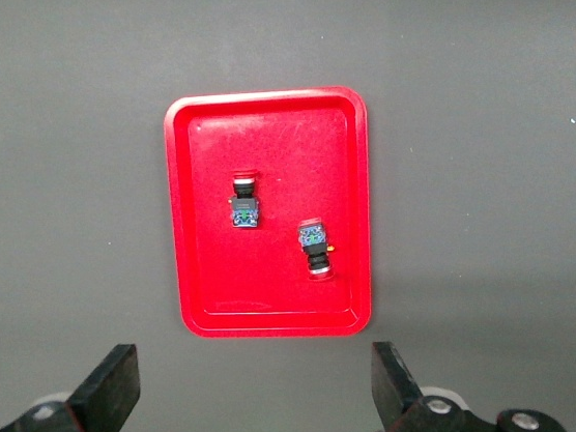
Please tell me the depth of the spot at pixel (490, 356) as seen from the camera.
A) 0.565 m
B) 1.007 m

A

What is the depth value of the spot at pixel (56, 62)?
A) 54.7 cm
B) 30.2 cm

A

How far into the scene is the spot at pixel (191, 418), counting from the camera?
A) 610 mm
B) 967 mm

A

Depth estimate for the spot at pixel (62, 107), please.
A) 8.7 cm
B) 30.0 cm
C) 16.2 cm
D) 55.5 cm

D

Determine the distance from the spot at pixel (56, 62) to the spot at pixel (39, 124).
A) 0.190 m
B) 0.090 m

B

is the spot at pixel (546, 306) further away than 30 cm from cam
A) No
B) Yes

B

